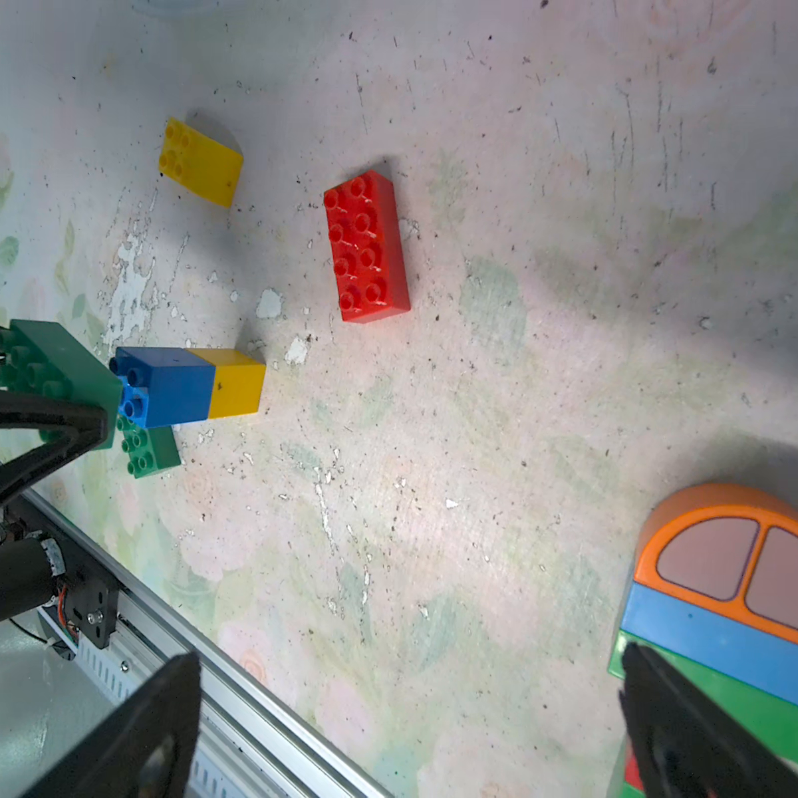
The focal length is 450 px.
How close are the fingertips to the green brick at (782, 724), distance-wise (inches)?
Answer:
5.8 inches away.
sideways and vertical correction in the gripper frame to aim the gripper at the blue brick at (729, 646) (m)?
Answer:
Move the gripper 0.114 metres to the right and 0.050 metres down.
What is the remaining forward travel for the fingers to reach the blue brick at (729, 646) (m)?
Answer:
0.045 metres ahead.
